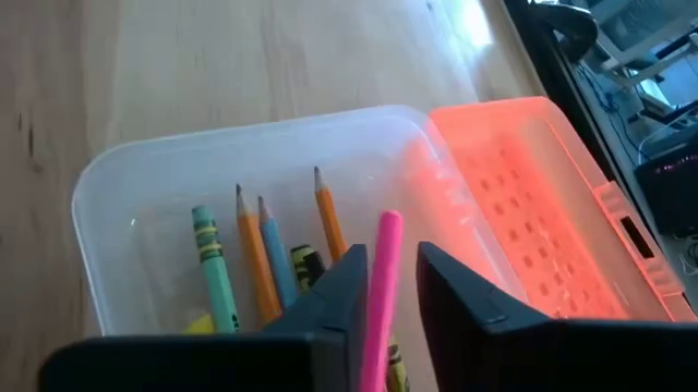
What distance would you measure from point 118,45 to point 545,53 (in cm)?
33.4

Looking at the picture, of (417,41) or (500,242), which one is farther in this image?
(417,41)

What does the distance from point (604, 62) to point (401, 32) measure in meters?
1.983

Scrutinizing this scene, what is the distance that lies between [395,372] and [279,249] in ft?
0.214

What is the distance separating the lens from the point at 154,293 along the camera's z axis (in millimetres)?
120

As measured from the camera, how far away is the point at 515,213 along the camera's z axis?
0.218m

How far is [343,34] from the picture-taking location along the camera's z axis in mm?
222

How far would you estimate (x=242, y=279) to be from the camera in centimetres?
13.2

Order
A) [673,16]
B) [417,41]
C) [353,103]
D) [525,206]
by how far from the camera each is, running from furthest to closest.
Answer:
[673,16], [417,41], [525,206], [353,103]

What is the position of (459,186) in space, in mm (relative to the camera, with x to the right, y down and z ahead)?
(47, -5, 158)

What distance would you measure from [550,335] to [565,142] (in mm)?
239

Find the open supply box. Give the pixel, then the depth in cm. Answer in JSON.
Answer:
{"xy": [132, 179], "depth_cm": 12.9}

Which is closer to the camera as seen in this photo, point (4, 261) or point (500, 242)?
point (4, 261)

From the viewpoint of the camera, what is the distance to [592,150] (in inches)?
11.08

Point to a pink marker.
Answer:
(381, 294)

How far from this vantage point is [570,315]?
0.663 feet

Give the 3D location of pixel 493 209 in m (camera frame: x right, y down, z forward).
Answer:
(0.082, 0.007, 0.210)

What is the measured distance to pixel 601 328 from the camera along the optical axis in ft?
0.115

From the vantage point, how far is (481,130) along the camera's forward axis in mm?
223
